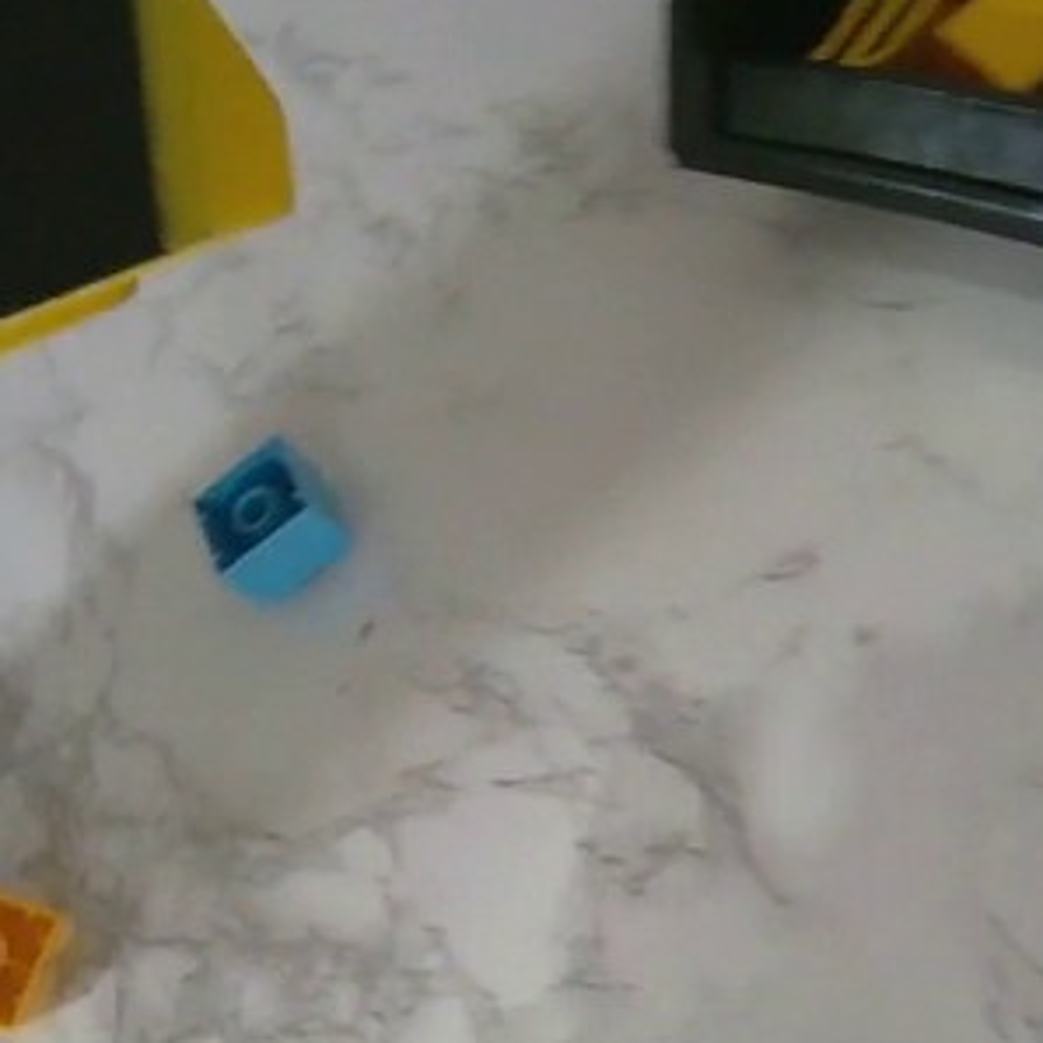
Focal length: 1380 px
need width of the blue lego at (267, 516)
roughly 3.5 cm
